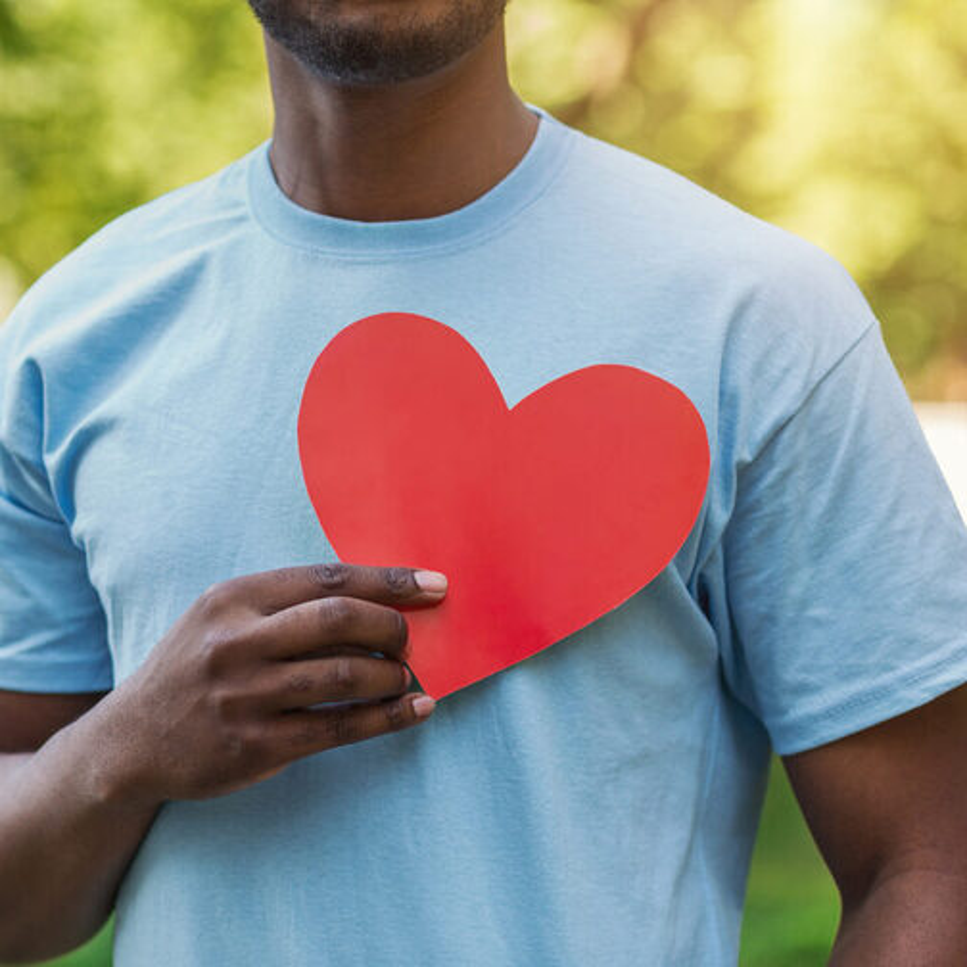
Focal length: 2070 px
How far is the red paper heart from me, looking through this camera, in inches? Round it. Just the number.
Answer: 38
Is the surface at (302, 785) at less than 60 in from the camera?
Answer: Yes.
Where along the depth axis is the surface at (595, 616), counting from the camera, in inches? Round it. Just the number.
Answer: 37
